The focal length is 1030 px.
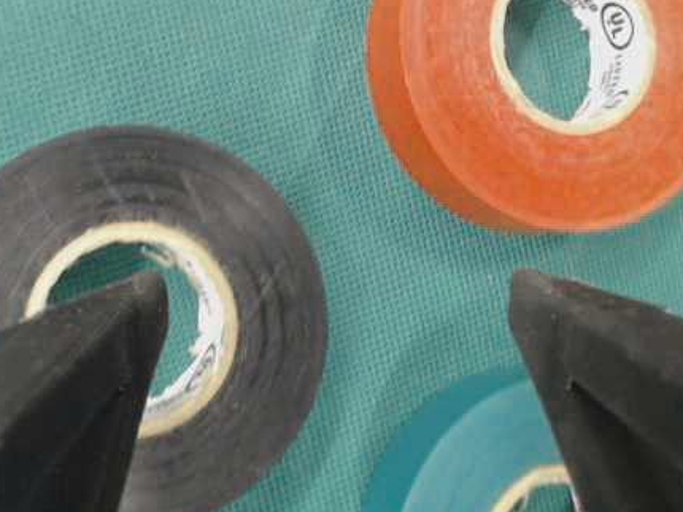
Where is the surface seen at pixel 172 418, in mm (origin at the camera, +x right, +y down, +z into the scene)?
(-30, 29, 180)

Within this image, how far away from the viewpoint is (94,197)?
0.577 ft

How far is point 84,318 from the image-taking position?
12.4 cm

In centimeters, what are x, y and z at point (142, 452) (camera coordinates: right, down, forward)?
(-3.5, 3.4, 17.8)

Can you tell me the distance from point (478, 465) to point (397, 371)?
26 millimetres

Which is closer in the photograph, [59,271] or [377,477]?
[59,271]

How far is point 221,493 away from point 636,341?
0.303 feet

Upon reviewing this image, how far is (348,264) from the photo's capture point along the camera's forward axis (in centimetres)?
21.0

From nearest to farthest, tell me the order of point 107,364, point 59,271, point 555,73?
point 107,364 < point 59,271 < point 555,73

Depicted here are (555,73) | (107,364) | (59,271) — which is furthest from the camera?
(555,73)

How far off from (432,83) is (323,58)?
0.03m

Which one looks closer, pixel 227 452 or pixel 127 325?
pixel 127 325

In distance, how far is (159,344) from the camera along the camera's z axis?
14.8 cm

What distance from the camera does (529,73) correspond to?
22.3 centimetres

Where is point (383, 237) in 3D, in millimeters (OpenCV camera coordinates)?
(9, -4, 213)

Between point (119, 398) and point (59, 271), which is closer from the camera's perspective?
point (119, 398)

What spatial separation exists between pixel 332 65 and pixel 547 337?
0.09 meters

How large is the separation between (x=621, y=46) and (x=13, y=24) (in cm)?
12.3

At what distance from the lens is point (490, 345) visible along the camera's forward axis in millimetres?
220

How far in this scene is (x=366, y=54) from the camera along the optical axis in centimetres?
21.1

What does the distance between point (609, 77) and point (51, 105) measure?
0.12m

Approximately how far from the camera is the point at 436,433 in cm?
20.0

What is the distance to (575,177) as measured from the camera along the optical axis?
205mm
